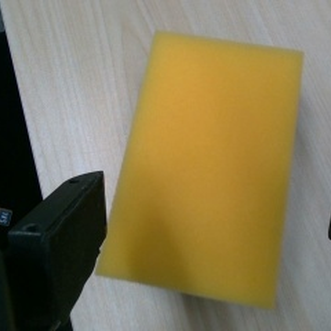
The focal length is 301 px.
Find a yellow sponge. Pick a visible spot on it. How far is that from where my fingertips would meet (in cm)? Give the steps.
Where the fingertips would meet: pixel (212, 183), depth ≈ 11.2 cm
Yellow sponge: pixel (210, 159), depth ≈ 12.4 cm
Ahead = object depth − fingertip depth = 12.4 − 11.2 = 1.2 cm
Right of the fingertips ≈ 0.0 cm
Down from the fingertips ≈ -0.9 cm
Straight-line distance = √(ahead² + right² + down²) = √(1.2² + 0.0² + (-0.9)²) = 1.5 cm
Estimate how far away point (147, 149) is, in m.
0.13
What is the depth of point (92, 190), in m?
0.08
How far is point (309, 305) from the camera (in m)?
0.14
